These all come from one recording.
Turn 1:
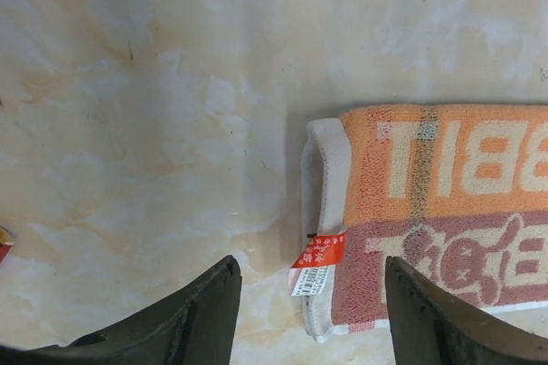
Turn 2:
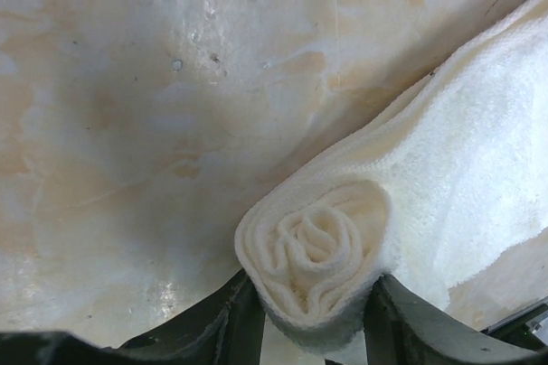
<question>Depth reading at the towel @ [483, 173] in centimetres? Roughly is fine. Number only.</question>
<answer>18</answer>
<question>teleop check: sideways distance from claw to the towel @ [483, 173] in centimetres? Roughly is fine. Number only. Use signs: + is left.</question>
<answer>-8</answer>
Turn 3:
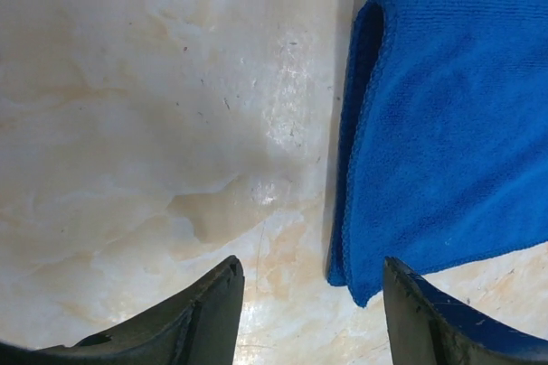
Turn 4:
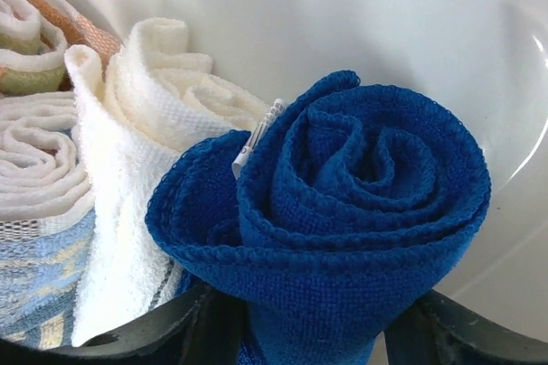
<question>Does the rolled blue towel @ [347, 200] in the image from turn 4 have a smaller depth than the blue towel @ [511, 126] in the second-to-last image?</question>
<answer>yep</answer>
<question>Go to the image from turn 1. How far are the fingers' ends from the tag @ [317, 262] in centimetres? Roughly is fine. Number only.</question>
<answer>4</answer>
